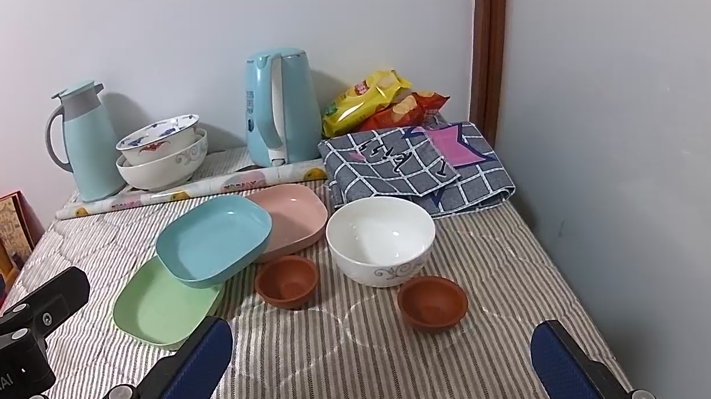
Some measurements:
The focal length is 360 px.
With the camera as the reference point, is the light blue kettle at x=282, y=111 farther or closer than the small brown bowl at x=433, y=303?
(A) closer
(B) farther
(B)
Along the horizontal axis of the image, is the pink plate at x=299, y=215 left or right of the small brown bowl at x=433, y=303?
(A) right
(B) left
(B)
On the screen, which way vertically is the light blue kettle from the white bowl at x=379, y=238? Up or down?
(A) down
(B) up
(B)
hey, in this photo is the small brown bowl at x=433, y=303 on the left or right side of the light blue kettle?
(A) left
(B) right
(B)
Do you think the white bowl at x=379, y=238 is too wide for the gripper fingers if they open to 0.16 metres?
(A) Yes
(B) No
(B)
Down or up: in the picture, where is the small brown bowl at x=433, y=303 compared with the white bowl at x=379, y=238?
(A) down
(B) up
(A)
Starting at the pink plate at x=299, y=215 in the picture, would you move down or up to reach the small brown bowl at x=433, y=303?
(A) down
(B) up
(A)
